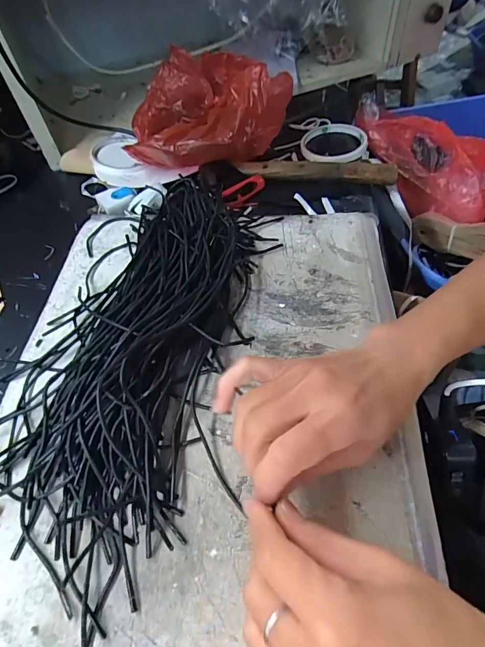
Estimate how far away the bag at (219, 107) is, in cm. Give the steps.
Edges: (137, 109), (287, 109)
Physical span: about 19.3 cm
Apparent span = 287 - 137 = 150 px
Focal length: about 390 px
Distance = focal length * physical span / apparent span = 390 * 19.3 / 150 = 50.2 cm
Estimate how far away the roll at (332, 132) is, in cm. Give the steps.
Edges: (300, 143), (368, 143)
Physical span: about 9.0 cm
Apparent span = 368 - 300 = 68 px
Distance = focal length * physical span / apparent span = 390 * 9.0 / 68 = 51.6 cm
